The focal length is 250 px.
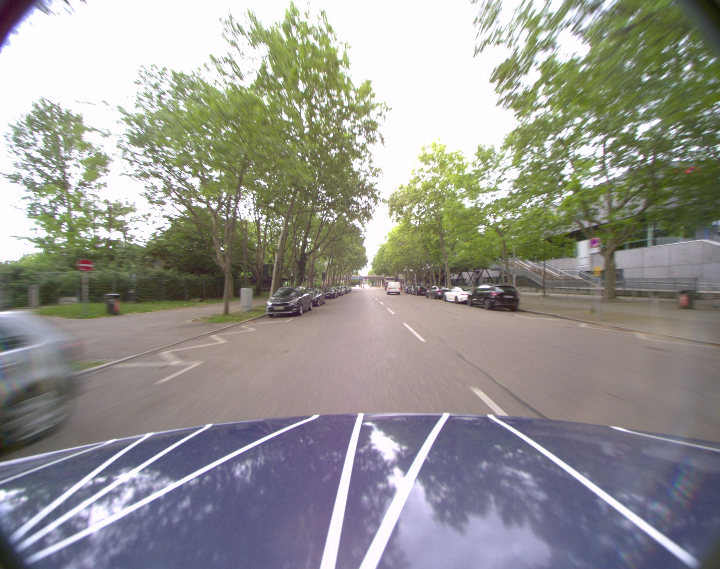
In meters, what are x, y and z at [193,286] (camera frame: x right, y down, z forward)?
(-15.52, -0.03, 23.31)

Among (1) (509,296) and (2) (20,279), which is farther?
(2) (20,279)

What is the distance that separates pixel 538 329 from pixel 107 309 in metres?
19.3

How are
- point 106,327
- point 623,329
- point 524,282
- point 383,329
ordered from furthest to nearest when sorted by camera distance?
1. point 524,282
2. point 106,327
3. point 623,329
4. point 383,329

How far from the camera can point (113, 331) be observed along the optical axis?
966 cm

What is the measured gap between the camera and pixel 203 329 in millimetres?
10038

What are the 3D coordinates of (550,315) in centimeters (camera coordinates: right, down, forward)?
(970, 146, 1295)

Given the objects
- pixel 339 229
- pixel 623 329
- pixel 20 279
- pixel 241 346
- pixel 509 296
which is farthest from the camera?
pixel 339 229

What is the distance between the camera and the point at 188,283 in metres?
22.5

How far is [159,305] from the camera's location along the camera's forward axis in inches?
683

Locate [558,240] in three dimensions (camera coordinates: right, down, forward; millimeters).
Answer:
(20371, -4837, 26088)

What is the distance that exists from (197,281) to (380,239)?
2199 inches

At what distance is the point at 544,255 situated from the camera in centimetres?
2838

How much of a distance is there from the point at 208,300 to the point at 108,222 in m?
10.7

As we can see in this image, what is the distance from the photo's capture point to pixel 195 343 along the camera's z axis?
25.8 feet

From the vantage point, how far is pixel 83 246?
21.4 meters

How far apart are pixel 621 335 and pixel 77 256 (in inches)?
1229

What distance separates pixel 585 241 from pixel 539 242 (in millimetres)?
20194

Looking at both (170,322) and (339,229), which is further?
(339,229)

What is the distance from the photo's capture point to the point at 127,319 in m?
12.4

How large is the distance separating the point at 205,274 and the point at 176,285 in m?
8.73

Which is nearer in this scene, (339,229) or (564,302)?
(564,302)

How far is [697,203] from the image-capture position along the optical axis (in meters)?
14.5
